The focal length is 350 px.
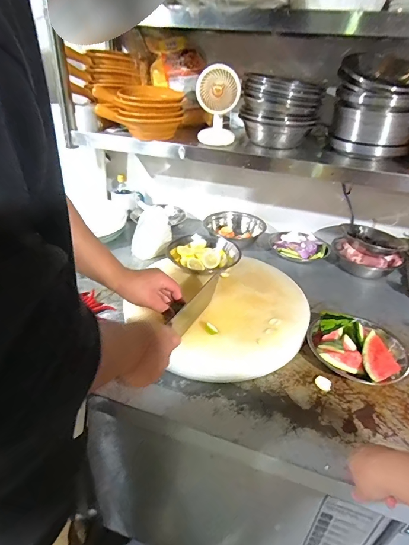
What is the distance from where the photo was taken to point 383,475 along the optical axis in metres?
0.426

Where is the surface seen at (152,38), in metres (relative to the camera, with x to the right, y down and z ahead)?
(-0.134, -0.606, 0.896)

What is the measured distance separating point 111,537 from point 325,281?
0.986 meters

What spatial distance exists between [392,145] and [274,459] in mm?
720

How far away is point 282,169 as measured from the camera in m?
0.825

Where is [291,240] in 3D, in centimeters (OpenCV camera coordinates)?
(29.2, -10.8, 115.3)

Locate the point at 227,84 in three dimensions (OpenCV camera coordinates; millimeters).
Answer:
(54, -435, 799)

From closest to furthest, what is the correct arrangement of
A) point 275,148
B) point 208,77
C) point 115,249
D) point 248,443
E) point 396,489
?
point 396,489 < point 248,443 < point 208,77 < point 275,148 < point 115,249

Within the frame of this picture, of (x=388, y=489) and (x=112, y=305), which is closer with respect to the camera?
(x=388, y=489)

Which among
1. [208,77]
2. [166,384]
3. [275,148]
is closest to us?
[166,384]

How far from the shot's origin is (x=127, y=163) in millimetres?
1251

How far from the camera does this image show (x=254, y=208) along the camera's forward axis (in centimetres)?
117.2

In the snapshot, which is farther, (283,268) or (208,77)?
(283,268)

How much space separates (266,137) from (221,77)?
175mm

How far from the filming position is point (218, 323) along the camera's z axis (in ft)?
2.382

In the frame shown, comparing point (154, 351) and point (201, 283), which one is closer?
point (154, 351)

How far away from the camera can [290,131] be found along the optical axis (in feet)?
2.790

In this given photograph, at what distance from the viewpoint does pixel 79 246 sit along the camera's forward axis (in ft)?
2.004

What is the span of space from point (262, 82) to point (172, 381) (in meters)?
0.687

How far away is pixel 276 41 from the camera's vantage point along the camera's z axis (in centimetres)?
98.7

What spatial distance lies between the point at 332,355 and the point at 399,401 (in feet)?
0.468

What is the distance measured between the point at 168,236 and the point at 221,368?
49.4 cm

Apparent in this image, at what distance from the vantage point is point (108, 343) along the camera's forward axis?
0.431 m
